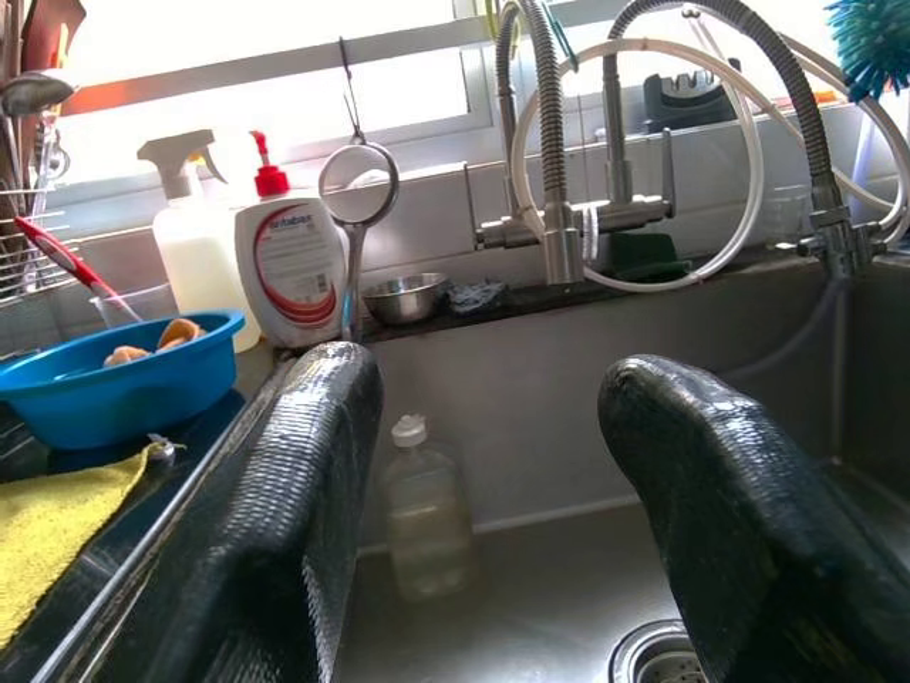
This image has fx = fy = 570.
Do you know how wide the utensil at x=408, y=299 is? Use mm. 74 mm
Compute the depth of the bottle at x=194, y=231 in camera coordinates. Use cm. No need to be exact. 52 cm
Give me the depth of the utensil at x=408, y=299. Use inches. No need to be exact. 20 in
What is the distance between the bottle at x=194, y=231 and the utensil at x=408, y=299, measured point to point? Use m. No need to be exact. 0.21 m
